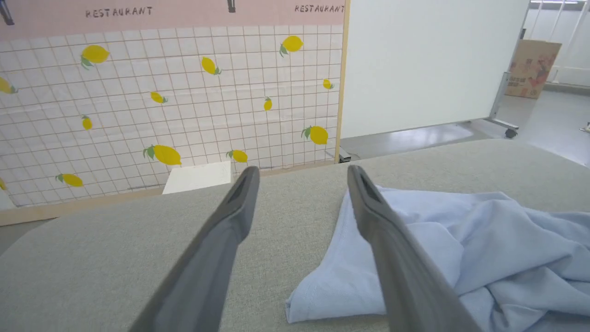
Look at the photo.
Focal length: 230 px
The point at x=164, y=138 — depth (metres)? I'd estimate 0.80m.
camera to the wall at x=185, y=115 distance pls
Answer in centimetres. Around 78cm.
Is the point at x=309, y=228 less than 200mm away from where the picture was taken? no
